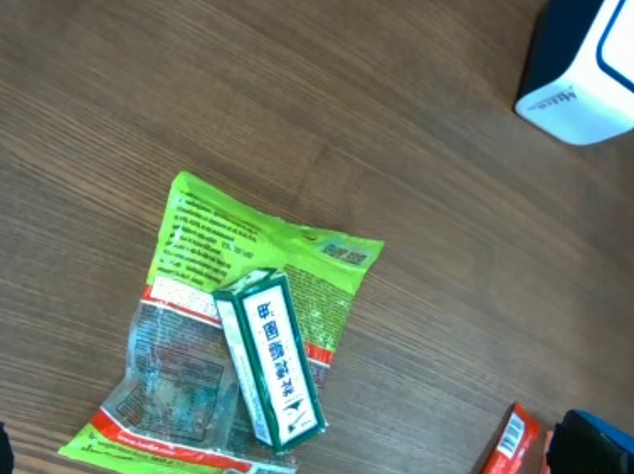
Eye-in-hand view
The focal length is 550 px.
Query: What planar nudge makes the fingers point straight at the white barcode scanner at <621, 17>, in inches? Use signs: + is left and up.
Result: (-9, +2)
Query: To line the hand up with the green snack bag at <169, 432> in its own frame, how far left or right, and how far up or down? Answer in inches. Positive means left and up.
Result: (+2, -5)
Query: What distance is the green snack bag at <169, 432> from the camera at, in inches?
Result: 11
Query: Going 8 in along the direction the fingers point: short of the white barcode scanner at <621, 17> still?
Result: Yes.
